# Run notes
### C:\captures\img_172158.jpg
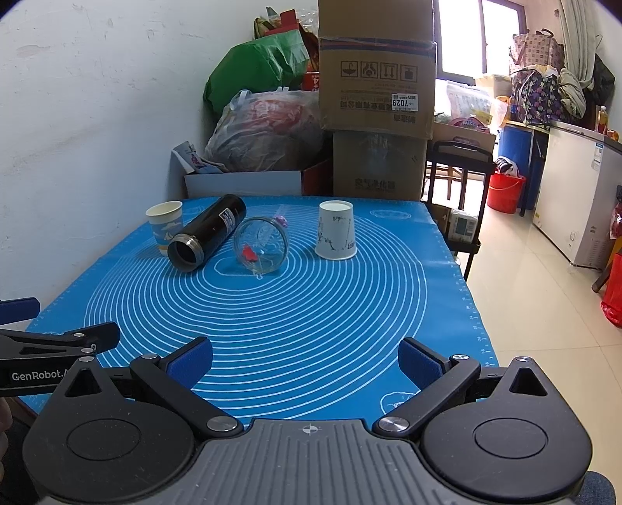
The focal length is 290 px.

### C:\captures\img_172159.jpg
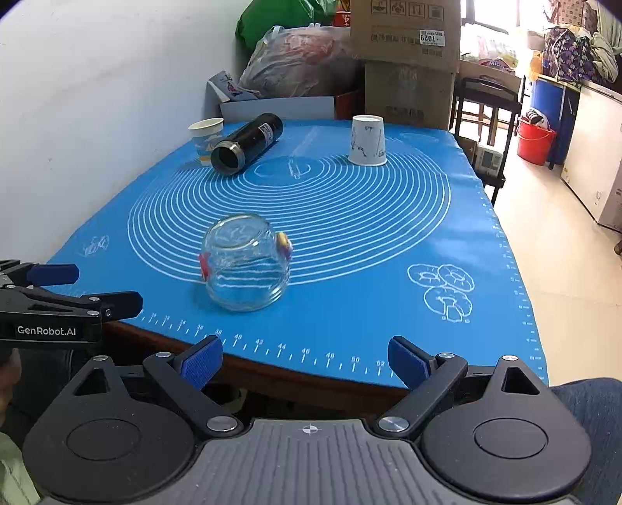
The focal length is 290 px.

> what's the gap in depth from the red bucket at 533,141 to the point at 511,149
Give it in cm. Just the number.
25.0
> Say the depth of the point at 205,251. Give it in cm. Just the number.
23.8
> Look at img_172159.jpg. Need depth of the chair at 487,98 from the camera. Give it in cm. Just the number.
59.2
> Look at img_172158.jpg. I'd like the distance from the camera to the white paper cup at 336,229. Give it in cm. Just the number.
43.3
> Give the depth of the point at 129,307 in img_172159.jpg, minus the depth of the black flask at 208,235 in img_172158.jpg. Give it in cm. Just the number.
-27.6
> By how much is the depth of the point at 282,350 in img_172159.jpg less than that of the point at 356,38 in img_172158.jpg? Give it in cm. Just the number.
25.0
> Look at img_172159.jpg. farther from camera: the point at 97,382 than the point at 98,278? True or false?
False.
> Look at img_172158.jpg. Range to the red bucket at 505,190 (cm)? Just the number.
182.9
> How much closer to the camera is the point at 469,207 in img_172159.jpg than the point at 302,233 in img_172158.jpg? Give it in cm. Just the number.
17.9
